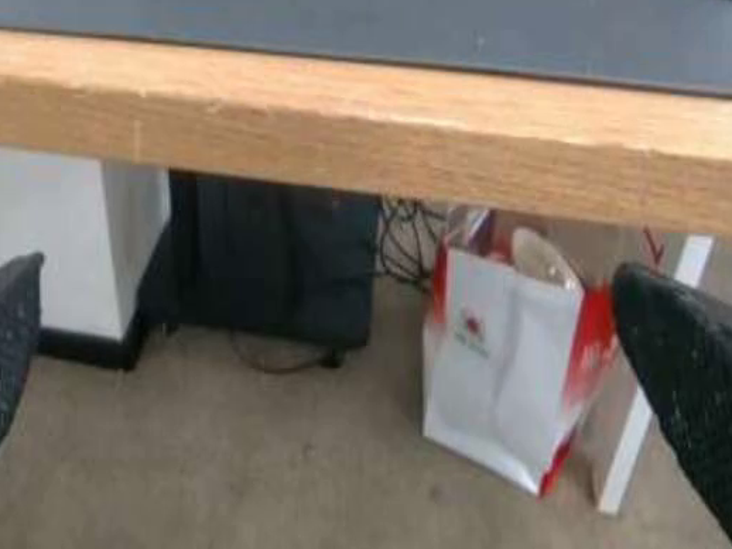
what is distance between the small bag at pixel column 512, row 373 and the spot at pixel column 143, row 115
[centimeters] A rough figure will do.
Around 91 cm

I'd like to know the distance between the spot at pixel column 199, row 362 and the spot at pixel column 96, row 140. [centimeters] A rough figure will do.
Around 106 cm

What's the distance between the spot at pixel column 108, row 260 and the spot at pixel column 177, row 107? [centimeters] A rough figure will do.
Around 97 cm

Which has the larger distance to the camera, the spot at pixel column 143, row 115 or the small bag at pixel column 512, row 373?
The small bag at pixel column 512, row 373

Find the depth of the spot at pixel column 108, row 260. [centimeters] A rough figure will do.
Around 112 cm

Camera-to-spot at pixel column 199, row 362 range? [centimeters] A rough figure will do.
Around 126 cm

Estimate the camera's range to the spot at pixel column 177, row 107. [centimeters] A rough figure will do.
Around 22 cm

